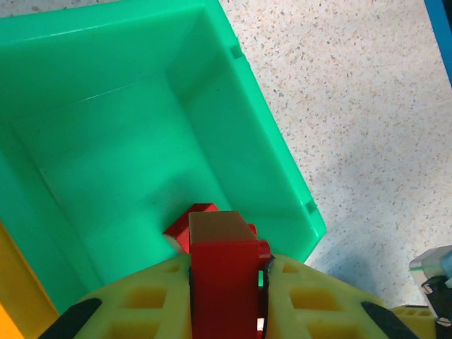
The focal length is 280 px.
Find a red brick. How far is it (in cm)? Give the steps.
Position in the image: (222, 258)
Edge pixels: (192, 275), (258, 275)
Span in the image = 258 - 192 = 66 px
Real span ≈ 1.8 cm
Distance from the camera = focal length * real span / span in the image = 280 * 1.8 / 66 = 7.6 cm
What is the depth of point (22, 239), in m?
0.090
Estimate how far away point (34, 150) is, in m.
0.156
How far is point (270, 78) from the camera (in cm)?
24.3
